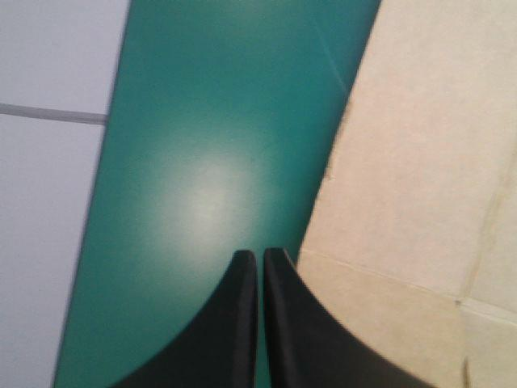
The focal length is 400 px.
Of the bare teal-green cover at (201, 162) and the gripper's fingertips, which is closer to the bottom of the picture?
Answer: The gripper's fingertips.
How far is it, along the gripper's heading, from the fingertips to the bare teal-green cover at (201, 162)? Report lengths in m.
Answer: About 0.159 m.
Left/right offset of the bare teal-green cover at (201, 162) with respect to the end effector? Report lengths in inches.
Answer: 1.5 in to the left.
